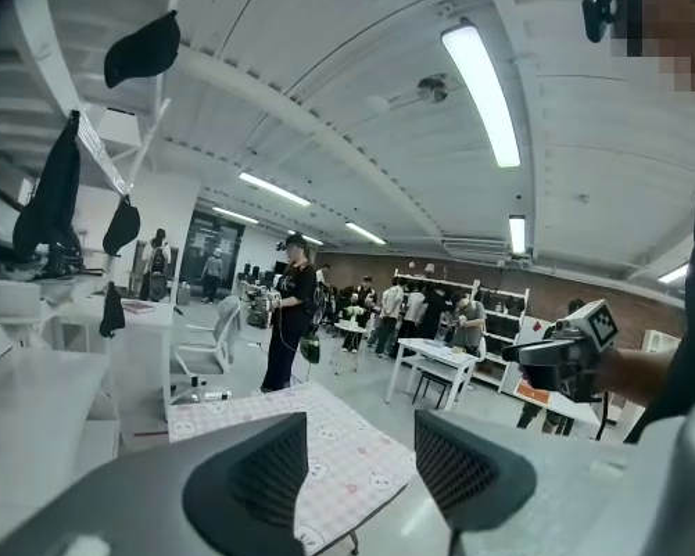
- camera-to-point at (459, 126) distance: 5.3 feet
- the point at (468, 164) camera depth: 6.7 feet
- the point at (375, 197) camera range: 11.4 feet
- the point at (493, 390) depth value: 9.8 feet
